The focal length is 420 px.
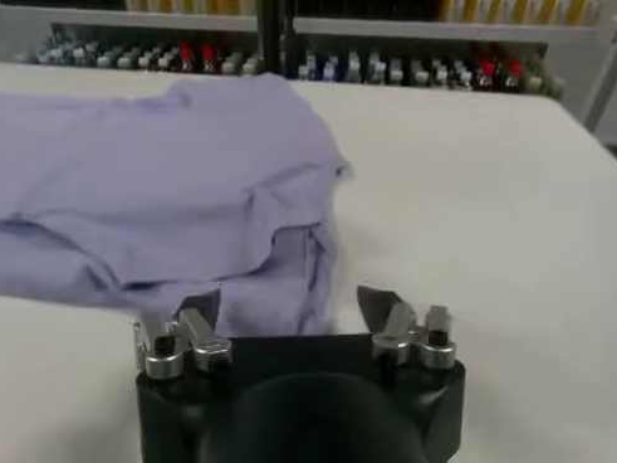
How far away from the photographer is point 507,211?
34.8 centimetres

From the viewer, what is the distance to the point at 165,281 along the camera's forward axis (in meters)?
0.273

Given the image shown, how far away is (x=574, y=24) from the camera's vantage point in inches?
48.33

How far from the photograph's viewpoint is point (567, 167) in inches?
16.19

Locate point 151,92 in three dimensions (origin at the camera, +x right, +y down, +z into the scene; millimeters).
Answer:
(-207, -183, 546)

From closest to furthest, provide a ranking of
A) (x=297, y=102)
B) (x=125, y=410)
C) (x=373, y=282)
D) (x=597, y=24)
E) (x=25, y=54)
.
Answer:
(x=125, y=410)
(x=373, y=282)
(x=297, y=102)
(x=597, y=24)
(x=25, y=54)

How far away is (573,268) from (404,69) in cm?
130.4

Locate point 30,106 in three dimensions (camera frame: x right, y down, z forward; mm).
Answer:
(-334, -150, 493)

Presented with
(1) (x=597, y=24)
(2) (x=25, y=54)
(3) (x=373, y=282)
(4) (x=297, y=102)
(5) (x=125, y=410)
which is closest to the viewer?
(5) (x=125, y=410)

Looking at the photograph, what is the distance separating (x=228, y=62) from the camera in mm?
1403

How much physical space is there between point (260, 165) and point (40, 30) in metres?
1.638

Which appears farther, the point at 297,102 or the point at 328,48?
the point at 328,48

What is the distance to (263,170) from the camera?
383 millimetres

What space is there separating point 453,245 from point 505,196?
0.314 feet

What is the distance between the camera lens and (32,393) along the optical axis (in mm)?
210

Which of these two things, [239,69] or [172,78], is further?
[239,69]

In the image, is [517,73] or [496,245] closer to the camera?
[496,245]

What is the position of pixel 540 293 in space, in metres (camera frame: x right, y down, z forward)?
(0.153, 0.041, 0.274)

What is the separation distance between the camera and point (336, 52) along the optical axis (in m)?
1.503

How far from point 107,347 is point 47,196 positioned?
0.181 metres

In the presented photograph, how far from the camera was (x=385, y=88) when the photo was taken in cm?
57.5

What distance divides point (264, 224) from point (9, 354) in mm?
177

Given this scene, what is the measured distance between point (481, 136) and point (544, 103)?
0.512 ft
